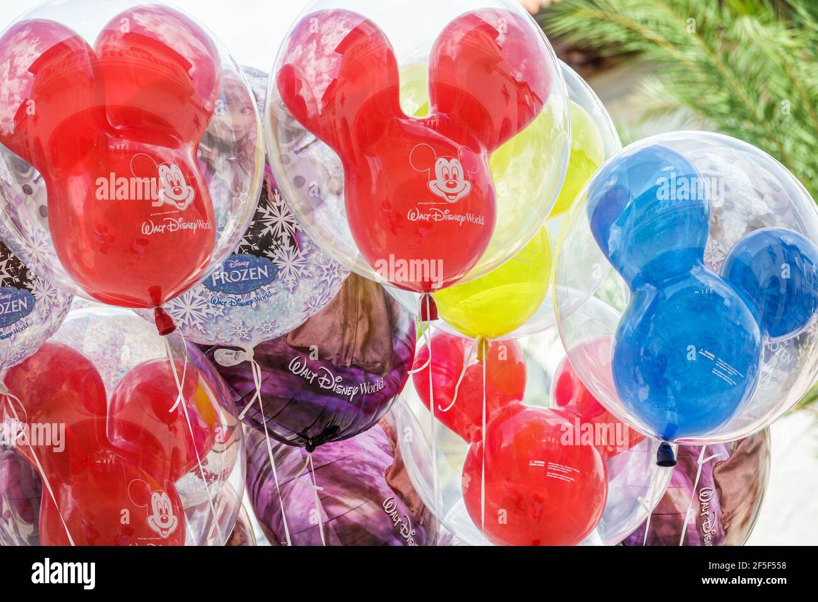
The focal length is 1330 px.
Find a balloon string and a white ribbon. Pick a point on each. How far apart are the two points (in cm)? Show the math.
Balloon string: pixel (435, 426), depth ≈ 205.4 cm
White ribbon: pixel (188, 421), depth ≈ 188.1 cm
Gap in the image plane ≈ 35.4 cm
Depth gap = 205.4 − 188.1 = 17.3 cm
Distance = √(gap in the image plane² + depth gap²) = √(35.4² + 17.3²) = 39.4 cm
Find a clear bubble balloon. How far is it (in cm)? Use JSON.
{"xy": [260, 276], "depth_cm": 189.4}
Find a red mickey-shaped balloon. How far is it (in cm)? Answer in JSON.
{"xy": [414, 154], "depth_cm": 171.6}
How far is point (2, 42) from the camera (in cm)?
171.4
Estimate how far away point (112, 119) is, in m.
1.682
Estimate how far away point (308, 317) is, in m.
1.944
